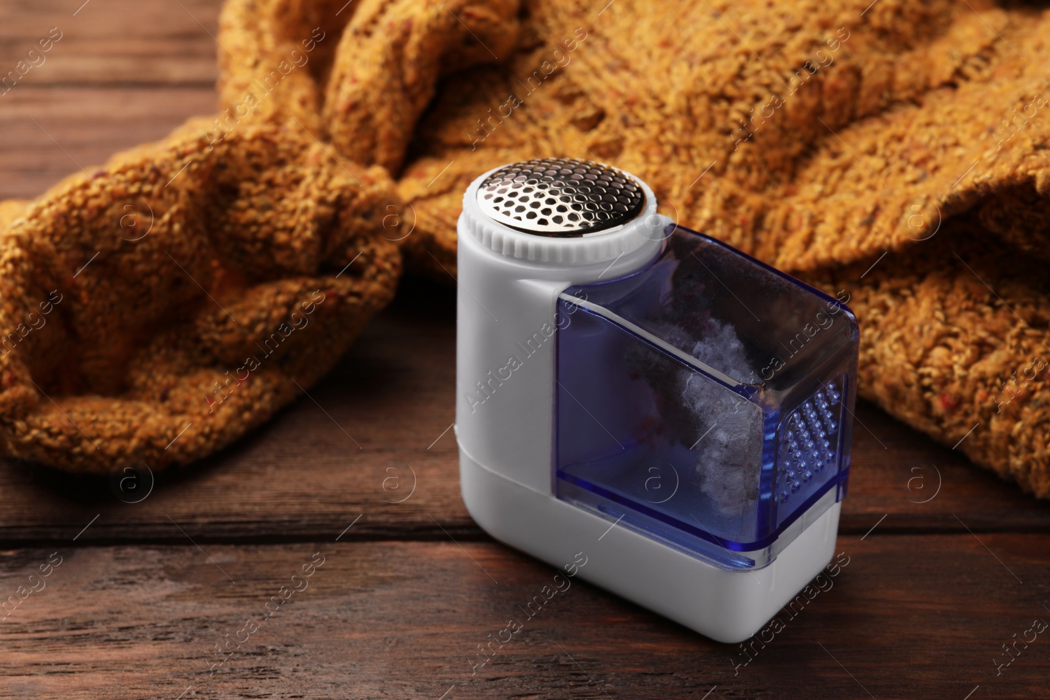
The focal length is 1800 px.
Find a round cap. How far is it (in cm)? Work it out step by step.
Pixel: (560, 196)
Endpoints: (478, 194), (644, 199)
Size in pixels = sqrt((644 - 478)^2 + (199 - 194)^2) = 166 px
Actual size ≈ 3.4 cm
Distance = focal length * actual size / size in pixels = 1800 * 3.4 / 166 = 36.9 cm
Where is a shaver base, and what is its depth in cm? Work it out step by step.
Pixel: (646, 558)
Endpoints: (466, 505), (794, 596)
Size in pixels = sqrt((794 - 466)^2 + (596 - 505)^2) = 340 px
Actual size ≈ 7.1 cm
Distance = focal length * actual size / size in pixels = 1800 * 7.1 / 340 = 37.6 cm
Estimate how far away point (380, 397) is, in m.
0.447
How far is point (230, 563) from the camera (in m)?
0.396
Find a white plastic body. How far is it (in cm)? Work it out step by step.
Pixel: (528, 419)
Endpoints: (459, 220), (717, 639)
Size in pixels = sqrt((717 - 459)^2 + (639 - 220)^2) = 492 px
Actual size ≈ 10.2 cm
Distance = focal length * actual size / size in pixels = 1800 * 10.2 / 492 = 37.3 cm
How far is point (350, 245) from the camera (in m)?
0.432
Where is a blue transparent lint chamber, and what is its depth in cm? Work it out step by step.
Pixel: (706, 402)
Endpoints: (621, 279), (797, 535)
Size in pixels = sqrt((797 - 621)^2 + (535 - 279)^2) = 311 px
Actual size ≈ 6.3 cm
Distance = focal length * actual size / size in pixels = 1800 * 6.3 / 311 = 36.5 cm
